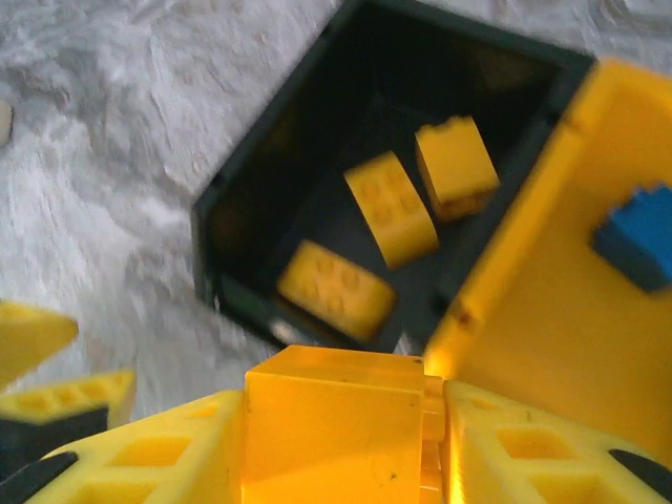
| depth at the spot at (350, 44) (cm) | 21.1 |
| depth reading for the spot at (327, 219) (cm) | 25.3 |
| est. distance the spot at (520, 439) to the spot at (327, 219) (cm) | 19.3 |
